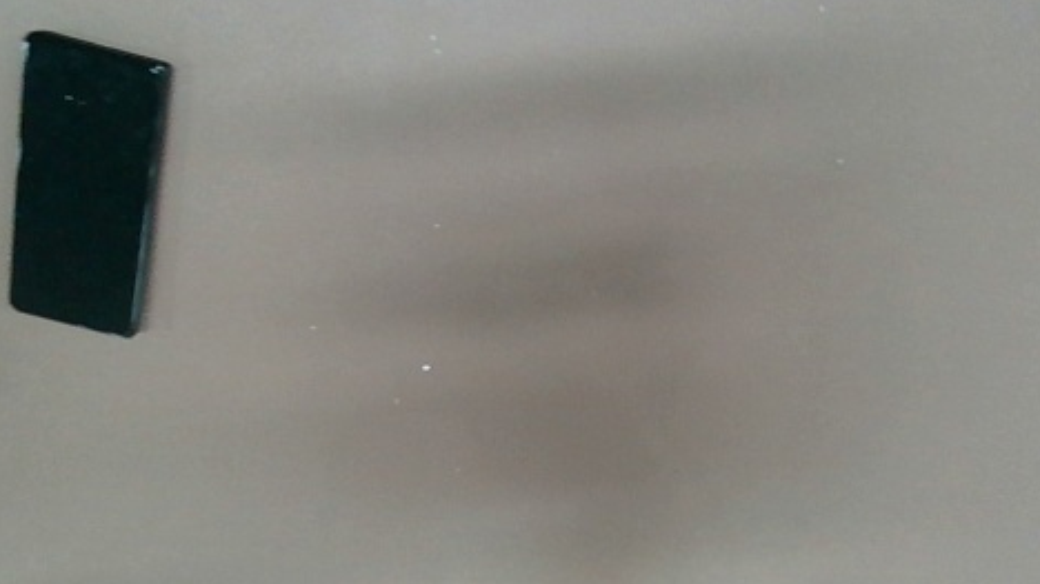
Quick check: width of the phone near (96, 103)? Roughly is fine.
7 cm.
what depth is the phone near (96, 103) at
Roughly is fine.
44 cm.
